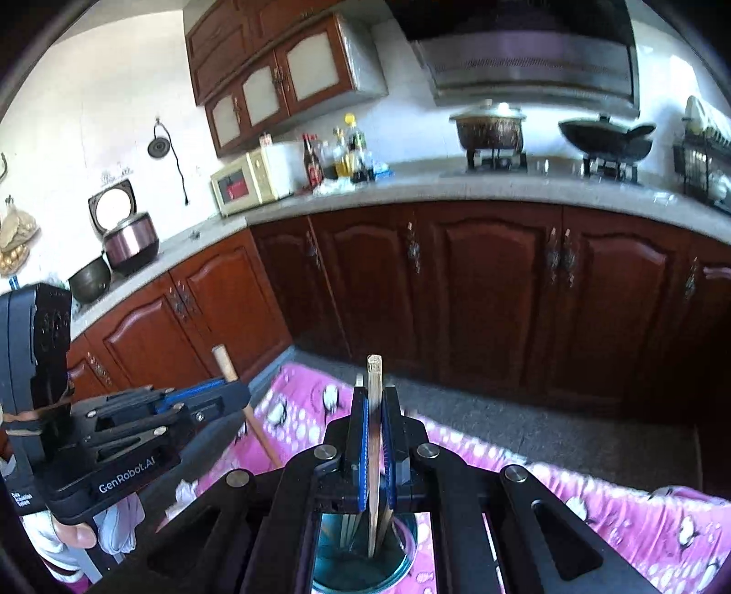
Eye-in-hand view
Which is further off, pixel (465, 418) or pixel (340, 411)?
pixel (465, 418)
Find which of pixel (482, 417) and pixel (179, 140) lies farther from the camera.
pixel (179, 140)
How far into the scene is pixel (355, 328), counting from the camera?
114.6 cm
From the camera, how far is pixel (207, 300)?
103.1 cm
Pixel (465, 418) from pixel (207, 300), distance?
112.2 cm
